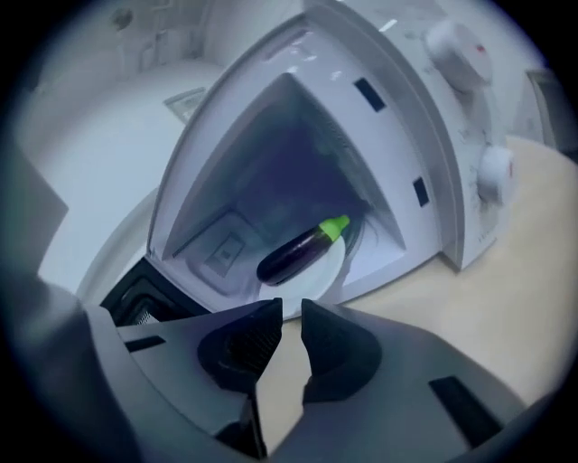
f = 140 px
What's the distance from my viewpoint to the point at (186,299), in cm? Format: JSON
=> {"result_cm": 18.0}
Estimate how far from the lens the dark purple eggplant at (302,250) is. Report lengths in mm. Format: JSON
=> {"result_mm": 201}
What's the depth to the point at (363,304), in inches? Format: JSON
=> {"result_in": 6.1}
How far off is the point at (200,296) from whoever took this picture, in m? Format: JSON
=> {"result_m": 0.199}
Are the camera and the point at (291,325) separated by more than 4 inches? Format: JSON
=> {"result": true}
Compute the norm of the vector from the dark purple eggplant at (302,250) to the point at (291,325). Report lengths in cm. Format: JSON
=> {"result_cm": 13.3}
